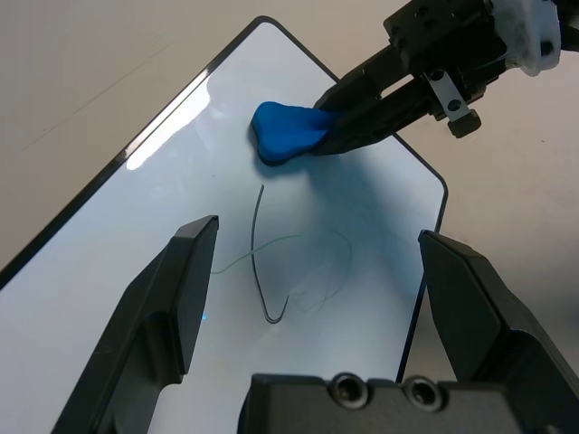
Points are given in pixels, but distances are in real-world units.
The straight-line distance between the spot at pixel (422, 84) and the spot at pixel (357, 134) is 5 centimeters.
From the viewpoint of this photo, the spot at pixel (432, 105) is 20 centimeters away.
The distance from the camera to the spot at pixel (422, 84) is 20 centimeters.
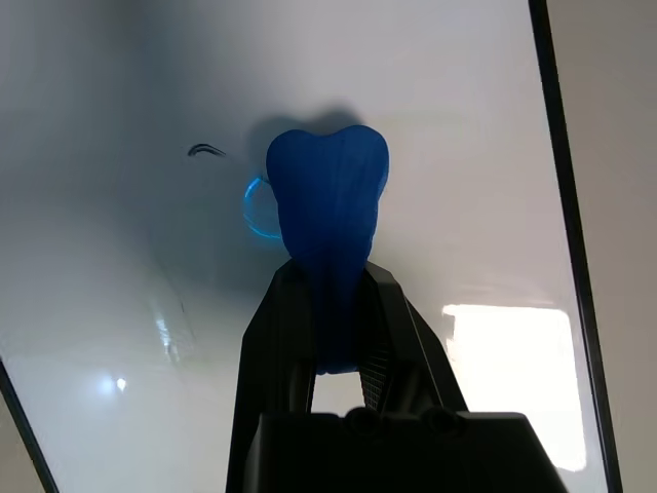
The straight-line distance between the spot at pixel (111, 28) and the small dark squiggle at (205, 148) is 5 centimeters.
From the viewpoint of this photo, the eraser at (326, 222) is 12 centimeters away.
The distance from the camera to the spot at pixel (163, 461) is 18 centimeters.
